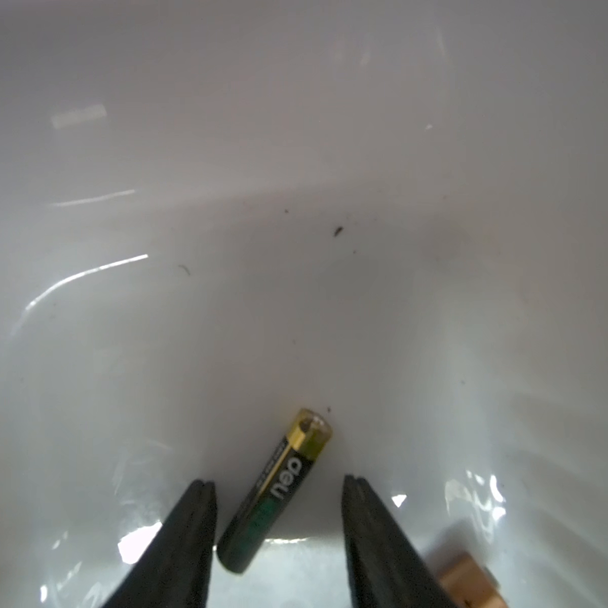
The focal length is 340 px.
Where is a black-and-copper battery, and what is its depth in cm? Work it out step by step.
Location: (309, 433)
Opposite edges: (224, 565), (320, 416)
Size in the image = √((320 - 224)² + (565 - 416)²) = 177 px
Physical size ≈ 4.6 cm
Depth = focal length × physical size / size in the image = 340 × 4.6 / 177 = 8.8 cm
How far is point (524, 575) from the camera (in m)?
0.105
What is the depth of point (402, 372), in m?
0.097
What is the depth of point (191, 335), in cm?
9.2
